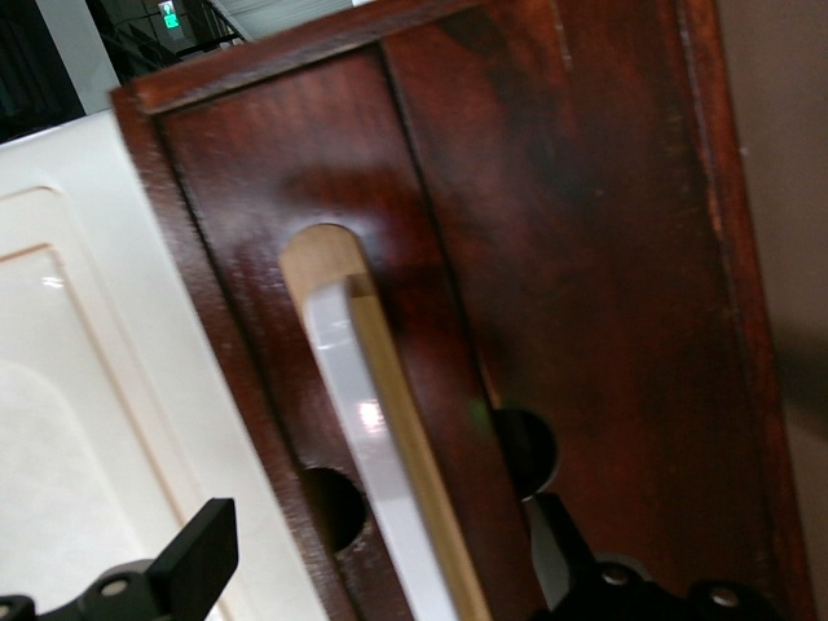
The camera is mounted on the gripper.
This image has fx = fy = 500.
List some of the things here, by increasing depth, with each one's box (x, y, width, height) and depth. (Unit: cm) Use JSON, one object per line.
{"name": "dark brown wooden cabinet", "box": [114, 0, 701, 621], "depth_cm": 17.9}
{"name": "white panel door", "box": [0, 113, 326, 508], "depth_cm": 19.6}

